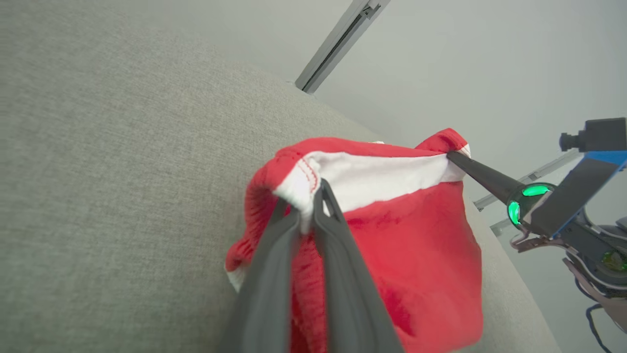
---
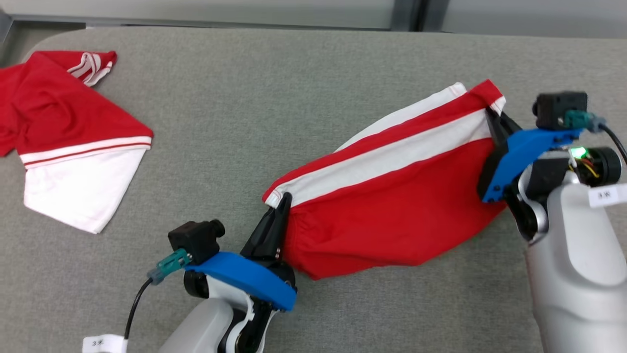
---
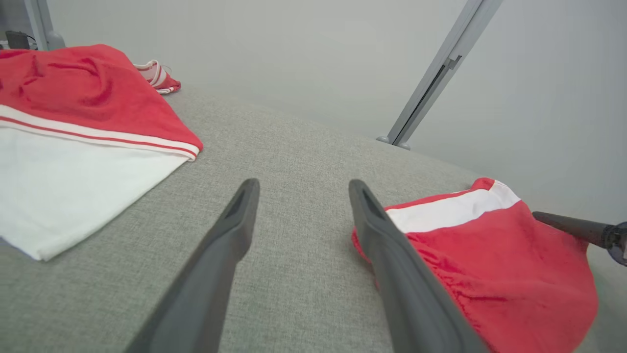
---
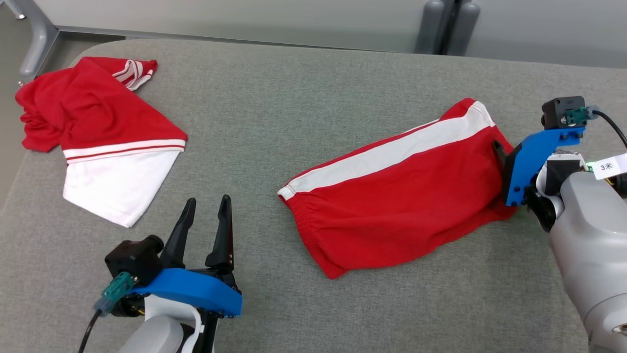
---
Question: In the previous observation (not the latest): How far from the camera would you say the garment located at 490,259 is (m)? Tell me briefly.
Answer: Its depth is about 0.22 m.

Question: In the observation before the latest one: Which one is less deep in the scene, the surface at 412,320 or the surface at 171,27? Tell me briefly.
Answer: Should be the surface at 412,320.

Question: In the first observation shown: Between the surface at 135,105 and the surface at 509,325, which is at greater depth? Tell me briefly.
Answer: My answer is the surface at 509,325.

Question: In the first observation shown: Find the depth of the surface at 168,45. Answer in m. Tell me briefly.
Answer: The camera is 0.21 m from the surface at 168,45.

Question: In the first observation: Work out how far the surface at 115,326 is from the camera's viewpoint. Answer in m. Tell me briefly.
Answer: Estimated at 0.09 m.

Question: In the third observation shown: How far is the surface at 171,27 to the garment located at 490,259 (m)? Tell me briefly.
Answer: That's roughly 0.77 m.

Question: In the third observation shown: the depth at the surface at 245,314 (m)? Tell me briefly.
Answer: The camera is 0.15 m from the surface at 245,314.

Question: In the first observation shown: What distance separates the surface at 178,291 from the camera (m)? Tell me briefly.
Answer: That's 0.11 m.

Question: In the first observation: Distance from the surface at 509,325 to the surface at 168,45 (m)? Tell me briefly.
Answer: It's about 0.51 m.

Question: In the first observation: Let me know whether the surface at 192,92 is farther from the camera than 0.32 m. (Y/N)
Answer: N

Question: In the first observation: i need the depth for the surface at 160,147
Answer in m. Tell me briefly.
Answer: It's roughly 0.14 m from the lens.

